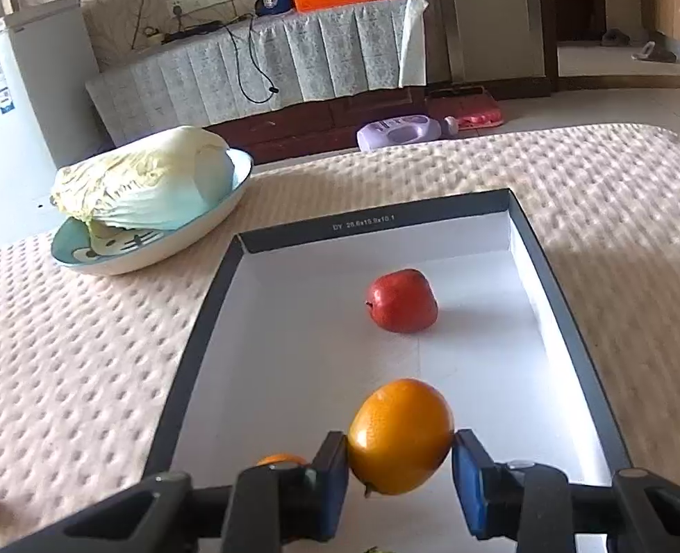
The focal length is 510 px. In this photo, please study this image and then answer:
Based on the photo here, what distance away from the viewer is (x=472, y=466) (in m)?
0.102

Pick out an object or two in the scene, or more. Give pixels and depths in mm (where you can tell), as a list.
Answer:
- orange (399,446): 127 mm
- napa cabbage (146,182): 395 mm
- dark-rimmed box (569,335): 195 mm
- pale blue bowl (111,252)

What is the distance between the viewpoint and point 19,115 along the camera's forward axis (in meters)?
1.513

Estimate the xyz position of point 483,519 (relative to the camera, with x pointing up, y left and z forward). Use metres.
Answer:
(-0.047, -0.027, 0.089)

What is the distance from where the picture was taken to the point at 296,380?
25.8 centimetres

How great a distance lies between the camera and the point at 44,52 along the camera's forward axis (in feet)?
5.109

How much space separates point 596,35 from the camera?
2783mm

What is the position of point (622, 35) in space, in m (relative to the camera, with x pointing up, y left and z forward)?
(1.614, -1.773, 2.720)

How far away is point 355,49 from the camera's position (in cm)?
157.1

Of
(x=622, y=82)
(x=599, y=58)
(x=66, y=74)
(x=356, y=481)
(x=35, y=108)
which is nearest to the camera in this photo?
(x=356, y=481)

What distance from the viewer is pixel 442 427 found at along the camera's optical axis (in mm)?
131

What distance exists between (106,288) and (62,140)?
1.610m

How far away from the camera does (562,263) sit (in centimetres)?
29.1

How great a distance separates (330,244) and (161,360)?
0.128m

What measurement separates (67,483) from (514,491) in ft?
0.809

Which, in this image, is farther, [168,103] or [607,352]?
[168,103]

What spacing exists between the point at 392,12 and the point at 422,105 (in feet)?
1.144

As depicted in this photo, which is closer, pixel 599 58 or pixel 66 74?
pixel 66 74
